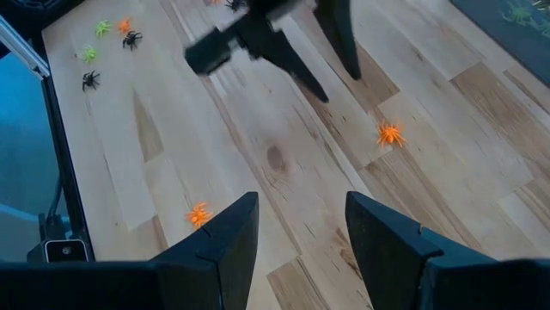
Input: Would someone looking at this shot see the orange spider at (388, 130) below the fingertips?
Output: no
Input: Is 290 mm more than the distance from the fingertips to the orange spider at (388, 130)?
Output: yes
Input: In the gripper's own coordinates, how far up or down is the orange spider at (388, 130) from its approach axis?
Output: down 22 mm
